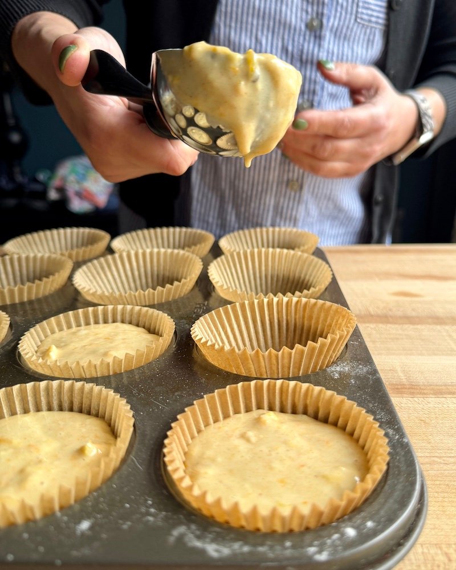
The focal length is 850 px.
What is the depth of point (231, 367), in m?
0.319
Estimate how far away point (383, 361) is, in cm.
34.6
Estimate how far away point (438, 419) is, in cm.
30.5
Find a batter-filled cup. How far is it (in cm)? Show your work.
Location: (275, 456)
Edge pixels: (163, 456), (387, 456)
Apparent size = 387 - 163 = 224 px
True size: about 7.4 cm
Distance from the camera = focal length * true size / apparent size = 850 * 7.4 / 224 = 28.1 cm
